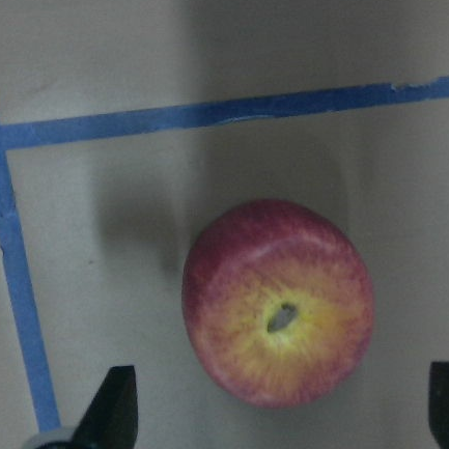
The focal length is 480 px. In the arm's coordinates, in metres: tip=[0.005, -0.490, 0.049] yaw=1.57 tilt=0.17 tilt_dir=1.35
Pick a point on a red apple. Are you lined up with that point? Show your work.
Red apple: pixel (277, 303)
Where the gripper would land: (273, 360)
Error right in the picture ≈ 0.002 m
Error up in the picture ≈ 0.020 m
Picture right, in the arm's axes = (cos(yaw), sin(yaw)) = (cos(1.57), sin(1.57)) = (0.001, 1.000)
Picture up, in the arm's axes = (-sin(yaw), cos(yaw)) = (-1.000, 0.001)
Move = error right × picture right + error up × picture up = 0.002 × (0.001, 1.000) + 0.020 × (-1.000, 0.001) = (-0.020, 0.002) m
Target = tip + move = (0.005, -0.490) + (-0.020, 0.002) = (-0.015, -0.488) m
Distance to move = √((-0.020)² + 0.002²) = 0.02010 m
Lined up (within 0.02 m)? 0.02010 ≥ 0.02, so no
